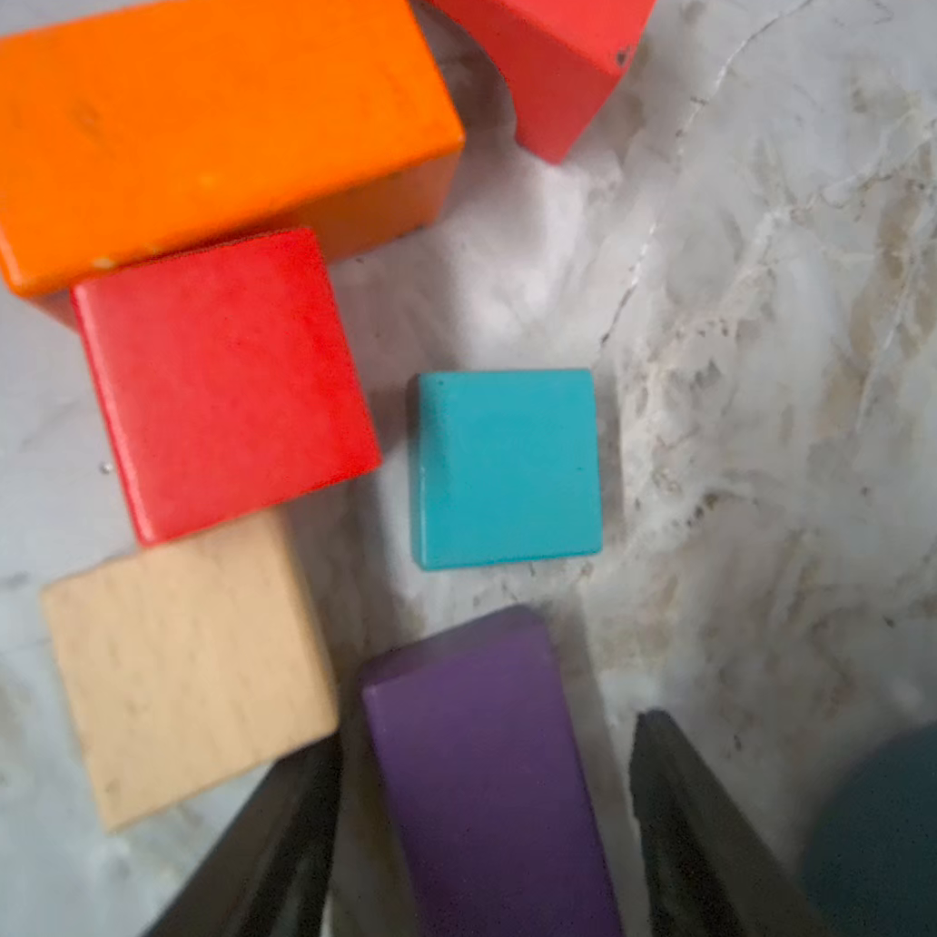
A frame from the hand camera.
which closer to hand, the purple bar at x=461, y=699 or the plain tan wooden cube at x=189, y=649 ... the purple bar
